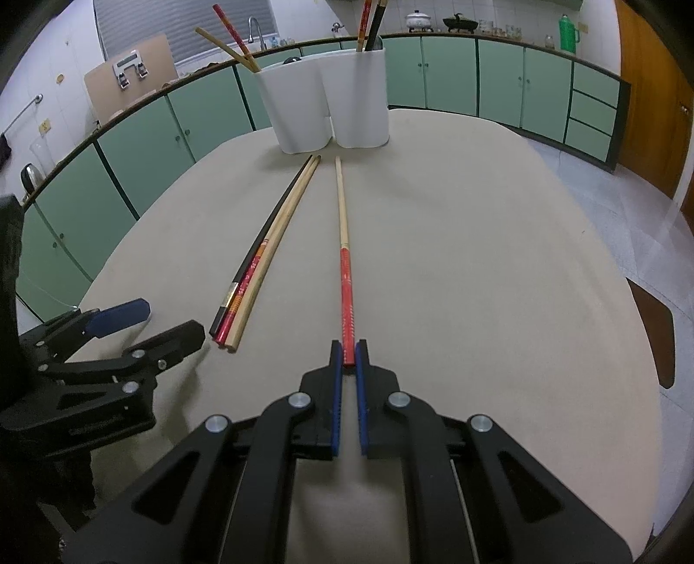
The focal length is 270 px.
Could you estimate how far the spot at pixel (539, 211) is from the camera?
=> 6.9 inches
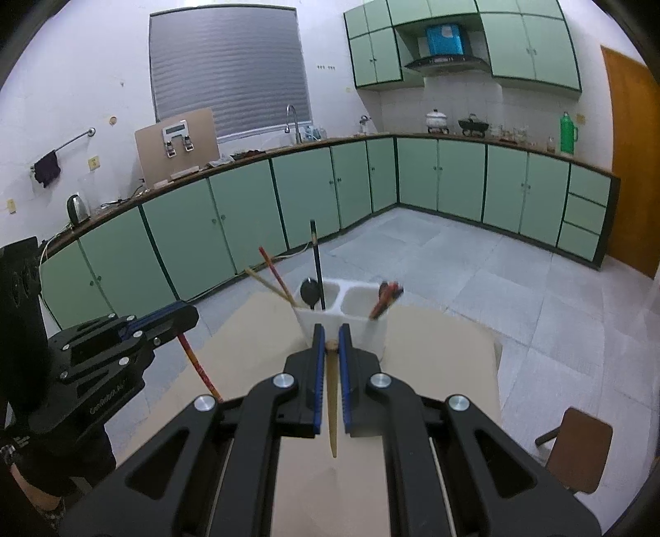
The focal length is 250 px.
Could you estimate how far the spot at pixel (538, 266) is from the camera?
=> 52.9 inches
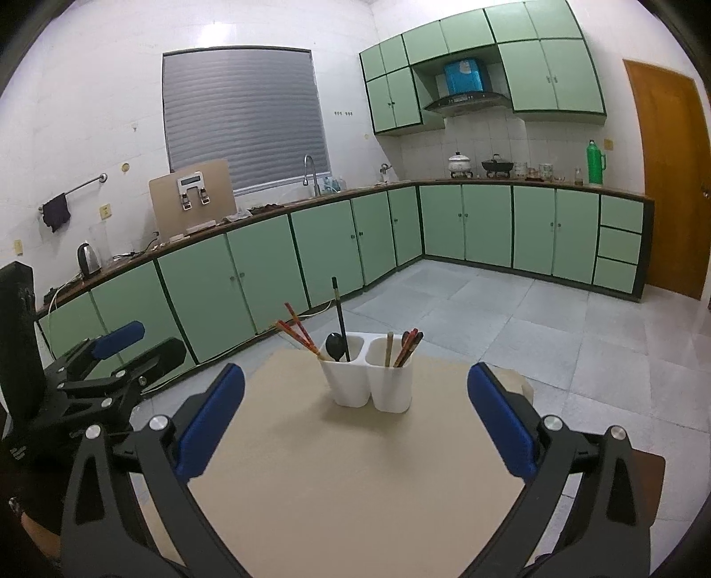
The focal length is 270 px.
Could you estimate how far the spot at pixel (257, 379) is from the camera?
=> 22.7 inches
